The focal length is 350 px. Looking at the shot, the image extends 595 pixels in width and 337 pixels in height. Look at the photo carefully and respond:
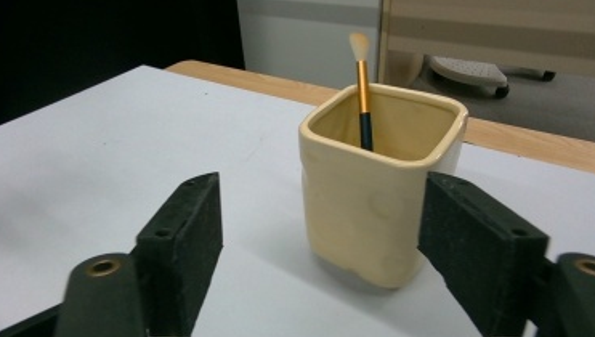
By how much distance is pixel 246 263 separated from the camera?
0.846 ft

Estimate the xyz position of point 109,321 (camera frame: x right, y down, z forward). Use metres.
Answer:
(-0.028, 0.023, 0.051)

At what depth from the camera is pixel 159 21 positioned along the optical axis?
4.464ft

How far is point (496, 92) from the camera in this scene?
5.441ft

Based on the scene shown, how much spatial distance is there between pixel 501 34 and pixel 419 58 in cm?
67.4

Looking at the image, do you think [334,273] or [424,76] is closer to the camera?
[334,273]

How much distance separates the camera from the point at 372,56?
145.2 centimetres

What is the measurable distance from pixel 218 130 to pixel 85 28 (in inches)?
40.85

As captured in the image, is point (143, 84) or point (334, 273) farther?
point (143, 84)

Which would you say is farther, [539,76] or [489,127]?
[539,76]

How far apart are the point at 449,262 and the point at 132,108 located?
0.500 m

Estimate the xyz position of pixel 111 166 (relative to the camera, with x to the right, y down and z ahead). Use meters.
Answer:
(-0.203, -0.003, 0.376)

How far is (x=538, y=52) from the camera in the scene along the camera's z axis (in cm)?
114.5

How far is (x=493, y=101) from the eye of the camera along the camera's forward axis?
1621 mm

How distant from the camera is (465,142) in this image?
396 mm

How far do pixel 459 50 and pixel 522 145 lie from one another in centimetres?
103.6

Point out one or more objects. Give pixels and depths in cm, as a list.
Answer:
- small brush (361, 87): 23.8 cm
- cream square ceramic cup (379, 212): 18.7 cm

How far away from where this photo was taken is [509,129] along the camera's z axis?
16.18 inches
